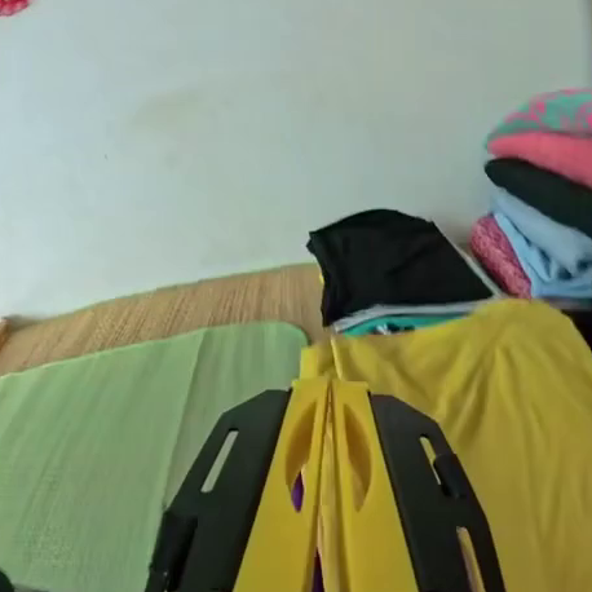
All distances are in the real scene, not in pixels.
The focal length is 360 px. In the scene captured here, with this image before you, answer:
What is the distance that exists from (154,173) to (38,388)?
1.924ft

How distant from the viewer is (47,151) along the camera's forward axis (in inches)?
34.28

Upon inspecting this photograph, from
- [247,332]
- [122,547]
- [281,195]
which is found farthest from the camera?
[281,195]

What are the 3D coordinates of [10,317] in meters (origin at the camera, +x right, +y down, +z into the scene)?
(-1.018, 0.010, 1.098)

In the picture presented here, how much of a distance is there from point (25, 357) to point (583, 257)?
130.3 cm

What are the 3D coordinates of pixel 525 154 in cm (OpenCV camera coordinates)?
(44.3, -31.1, 63.3)

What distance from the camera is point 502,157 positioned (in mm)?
710

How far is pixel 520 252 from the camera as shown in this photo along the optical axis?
0.571m

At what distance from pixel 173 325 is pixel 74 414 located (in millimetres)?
306

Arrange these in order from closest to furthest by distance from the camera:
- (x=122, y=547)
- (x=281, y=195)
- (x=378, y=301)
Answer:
1. (x=122, y=547)
2. (x=378, y=301)
3. (x=281, y=195)

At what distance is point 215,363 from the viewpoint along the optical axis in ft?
2.094

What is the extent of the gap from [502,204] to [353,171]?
35.3 cm

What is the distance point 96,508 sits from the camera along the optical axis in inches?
15.14

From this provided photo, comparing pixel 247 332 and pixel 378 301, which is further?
pixel 247 332

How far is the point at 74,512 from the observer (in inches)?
15.07

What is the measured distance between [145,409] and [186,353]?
0.155m

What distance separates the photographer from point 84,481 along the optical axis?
1.417 ft

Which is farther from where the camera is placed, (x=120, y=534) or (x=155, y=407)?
(x=155, y=407)

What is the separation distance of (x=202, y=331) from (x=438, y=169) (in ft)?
2.180

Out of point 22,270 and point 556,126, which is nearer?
point 556,126

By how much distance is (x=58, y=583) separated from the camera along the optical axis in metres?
0.286

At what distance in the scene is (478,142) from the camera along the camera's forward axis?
0.792 m

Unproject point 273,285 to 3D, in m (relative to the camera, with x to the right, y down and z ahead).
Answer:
(-0.056, -0.028, 0.908)
